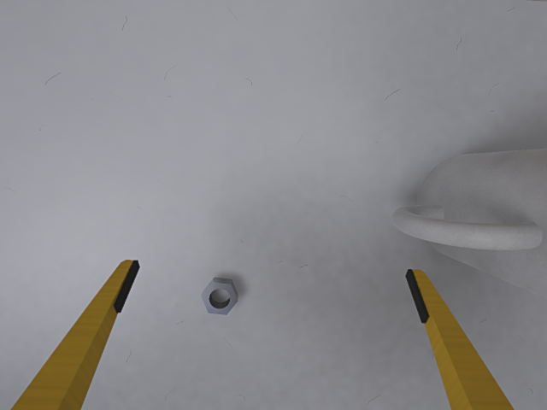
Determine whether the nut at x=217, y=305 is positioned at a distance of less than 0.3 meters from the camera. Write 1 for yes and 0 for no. 1
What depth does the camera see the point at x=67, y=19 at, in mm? ~197 millimeters.
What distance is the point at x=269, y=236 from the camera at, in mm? ~218 millimeters.
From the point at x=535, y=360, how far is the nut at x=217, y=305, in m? ~0.222 meters.
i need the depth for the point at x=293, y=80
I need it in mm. ~210 millimeters.
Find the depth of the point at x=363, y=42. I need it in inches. ~8.3 inches.
